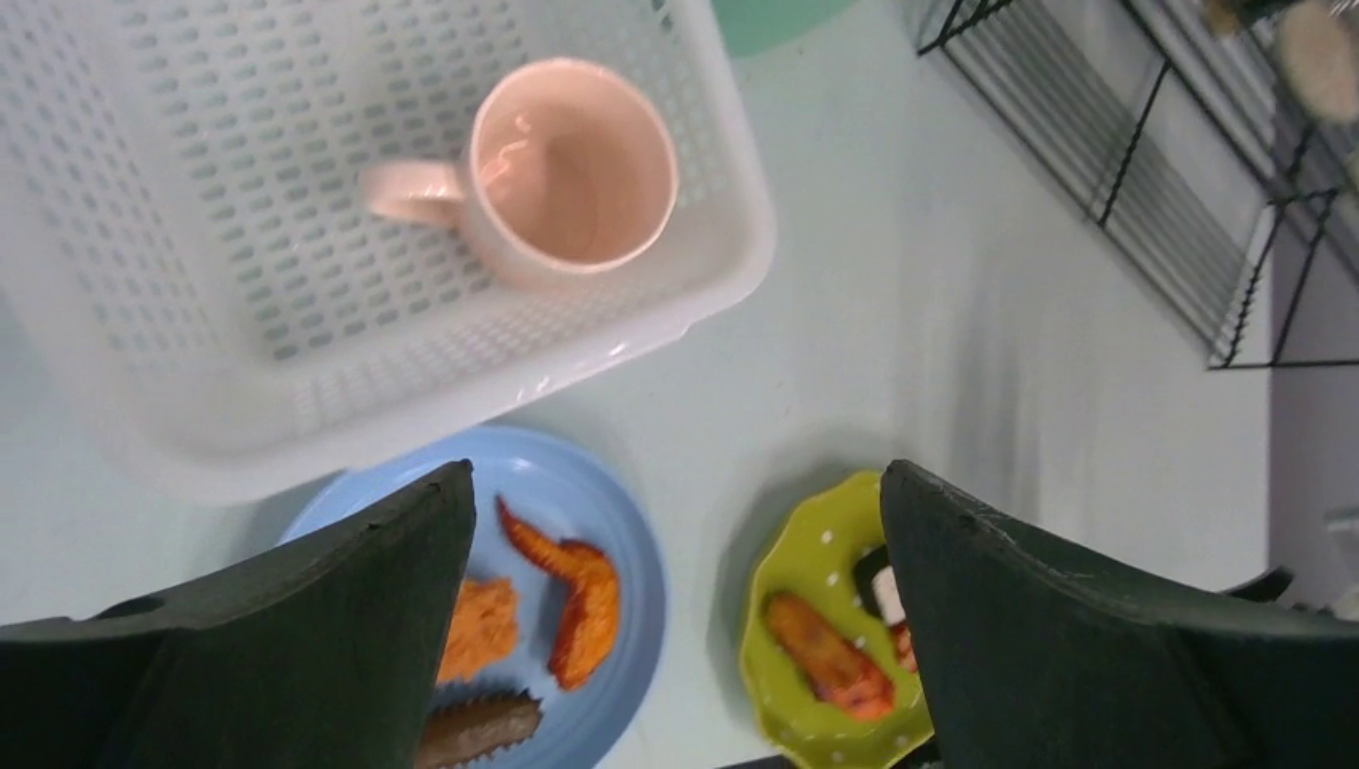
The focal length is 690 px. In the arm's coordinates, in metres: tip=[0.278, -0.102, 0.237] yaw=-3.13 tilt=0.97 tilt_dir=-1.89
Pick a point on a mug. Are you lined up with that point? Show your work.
Mug: pixel (561, 169)
Going straight down, the gripper lands at: (505, 435)
Error right in the picture ≈ 0.032 m
Error up in the picture ≈ 0.140 m
Picture right, in the arm's axes = (cos(yaw), sin(yaw)) = (cos(-3.13), sin(-3.13)) = (-1.000, -0.012)
Picture up, in the arm's axes = (-sin(yaw), cos(yaw)) = (0.012, -1.000)
Move = error right × picture right + error up × picture up = 0.032 × (-1.000, -0.012) + 0.140 × (0.012, -1.000) = (-0.030, -0.140) m
New position = tip + move = (0.278, -0.102) + (-0.030, -0.140) = (0.248, -0.242) m
Length of the move = √((-0.030)² + (-0.140)²) = 0.143 m
Lined up (within 0.02 m)? 0.143 ≥ 0.02, so no
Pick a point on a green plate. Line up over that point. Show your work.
Green plate: pixel (802, 553)
Going straight down, the gripper lands at: (505, 435)
Error right in the picture ≈ 0.187 m
Error up in the picture ≈ -0.080 m
Picture right, in the arm's axes = (cos(yaw), sin(yaw)) = (cos(-3.13), sin(-3.13)) = (-1.000, -0.012)
Picture up, in the arm's axes = (-sin(yaw), cos(yaw)) = (0.012, -1.000)
Move = error right × picture right + error up × picture up = 0.187 × (-1.000, -0.012) + (-0.080) × (0.012, -1.000) = (-0.188, 0.078) m
New position = tip + move = (0.278, -0.102) + (-0.188, 0.078) = (0.090, -0.024) m
Length of the move = √((-0.188)² + 0.078²) = 0.204 m
Lined up before moving (within 0.02 m)? 0.204 ≥ 0.02, so no
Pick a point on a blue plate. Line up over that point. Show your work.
Blue plate: pixel (633, 529)
Going straight down, the gripper lands at: (505, 435)
Error right in the picture ≈ 0.070 m
Error up in the picture ≈ -0.054 m
Picture right, in the arm's axes = (cos(yaw), sin(yaw)) = (cos(-3.13), sin(-3.13)) = (-1.000, -0.012)
Picture up, in the arm's axes = (-sin(yaw), cos(yaw)) = (0.012, -1.000)
Move = error right × picture right + error up × picture up = 0.070 × (-1.000, -0.012) + (-0.054) × (0.012, -1.000) = (-0.071, 0.053) m
New position = tip + move = (0.278, -0.102) + (-0.071, 0.053) = (0.207, -0.049) m
Length of the move = √((-0.071)² + 0.053²) = 0.089 m
Lined up before moving (within 0.02 m)? 0.089 ≥ 0.02, so no
